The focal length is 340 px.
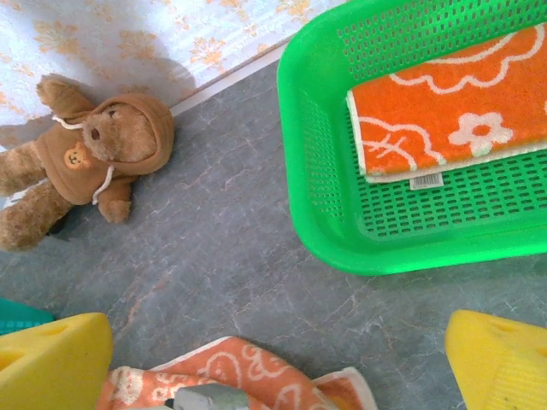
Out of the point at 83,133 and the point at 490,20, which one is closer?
the point at 490,20

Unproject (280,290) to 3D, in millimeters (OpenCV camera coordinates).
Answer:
(4, 98, 371)

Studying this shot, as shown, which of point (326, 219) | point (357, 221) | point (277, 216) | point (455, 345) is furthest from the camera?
point (277, 216)

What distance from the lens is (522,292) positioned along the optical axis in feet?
0.931

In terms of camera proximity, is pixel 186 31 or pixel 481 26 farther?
pixel 186 31

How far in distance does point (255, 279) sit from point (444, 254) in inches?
8.56

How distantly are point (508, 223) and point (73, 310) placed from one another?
0.558 metres

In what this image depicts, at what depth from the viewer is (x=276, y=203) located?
1.330 ft

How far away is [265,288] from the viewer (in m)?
0.378

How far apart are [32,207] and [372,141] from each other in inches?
18.47

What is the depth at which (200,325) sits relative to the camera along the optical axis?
39.7 cm

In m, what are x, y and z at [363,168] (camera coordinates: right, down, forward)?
(0.087, -0.034, 0.336)

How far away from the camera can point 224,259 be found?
41.1 cm

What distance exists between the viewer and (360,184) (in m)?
0.368

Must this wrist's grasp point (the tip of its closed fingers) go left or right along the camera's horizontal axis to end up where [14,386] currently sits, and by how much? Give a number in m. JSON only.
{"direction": "left", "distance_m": 0.049}

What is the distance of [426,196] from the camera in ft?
1.091

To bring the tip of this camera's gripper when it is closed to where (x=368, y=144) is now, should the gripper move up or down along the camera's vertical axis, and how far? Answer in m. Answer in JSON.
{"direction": "up", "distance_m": 0.095}

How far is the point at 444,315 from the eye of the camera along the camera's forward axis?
302 millimetres

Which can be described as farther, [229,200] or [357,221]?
[229,200]

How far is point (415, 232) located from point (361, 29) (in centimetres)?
21.3

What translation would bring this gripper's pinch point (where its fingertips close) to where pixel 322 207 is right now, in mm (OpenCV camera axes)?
(42, -31, 220)

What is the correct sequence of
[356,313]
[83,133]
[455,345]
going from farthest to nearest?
[83,133]
[356,313]
[455,345]

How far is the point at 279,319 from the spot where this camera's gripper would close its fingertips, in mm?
283

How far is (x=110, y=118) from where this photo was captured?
431 mm

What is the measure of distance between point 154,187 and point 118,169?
0.180 feet

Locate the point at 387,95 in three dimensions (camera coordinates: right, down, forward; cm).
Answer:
(12.0, -11.6, 36.0)

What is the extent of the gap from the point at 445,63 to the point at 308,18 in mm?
220
